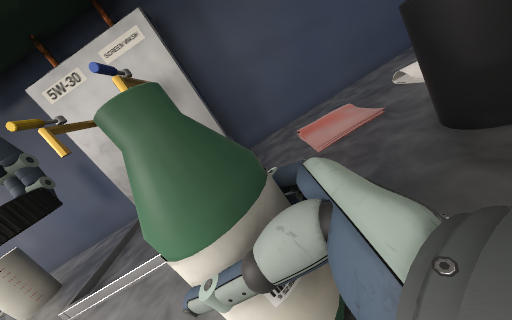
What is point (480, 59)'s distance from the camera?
0.194m

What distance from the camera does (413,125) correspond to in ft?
0.994

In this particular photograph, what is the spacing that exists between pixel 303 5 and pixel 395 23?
31.7 cm

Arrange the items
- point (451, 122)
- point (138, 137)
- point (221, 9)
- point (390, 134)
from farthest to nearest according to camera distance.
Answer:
1. point (221, 9)
2. point (390, 134)
3. point (451, 122)
4. point (138, 137)

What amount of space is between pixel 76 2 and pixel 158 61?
0.829 feet

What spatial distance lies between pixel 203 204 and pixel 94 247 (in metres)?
0.947

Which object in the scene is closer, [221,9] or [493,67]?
[493,67]

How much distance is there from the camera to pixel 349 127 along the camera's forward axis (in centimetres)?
40.3

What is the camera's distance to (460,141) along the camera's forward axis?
0.750ft

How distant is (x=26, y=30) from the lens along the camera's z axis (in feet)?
1.705

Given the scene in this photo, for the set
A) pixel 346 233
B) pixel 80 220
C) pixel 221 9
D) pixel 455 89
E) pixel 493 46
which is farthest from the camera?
pixel 80 220

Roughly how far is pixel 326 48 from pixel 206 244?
745mm

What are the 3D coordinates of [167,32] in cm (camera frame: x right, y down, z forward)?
(-27.0, -38.9, 60.8)

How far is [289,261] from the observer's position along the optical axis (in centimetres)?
7.6

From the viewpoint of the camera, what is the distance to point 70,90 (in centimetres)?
55.9

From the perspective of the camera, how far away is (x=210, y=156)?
0.103 metres

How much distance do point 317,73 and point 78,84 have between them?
0.723 metres

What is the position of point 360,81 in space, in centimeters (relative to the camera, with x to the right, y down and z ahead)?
(35.3, -26.5, 67.4)

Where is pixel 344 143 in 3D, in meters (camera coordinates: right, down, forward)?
(0.166, -0.031, 0.374)

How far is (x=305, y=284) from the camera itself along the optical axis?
0.119 meters

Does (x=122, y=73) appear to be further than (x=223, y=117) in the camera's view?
No

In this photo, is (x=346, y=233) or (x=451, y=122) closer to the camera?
(x=346, y=233)
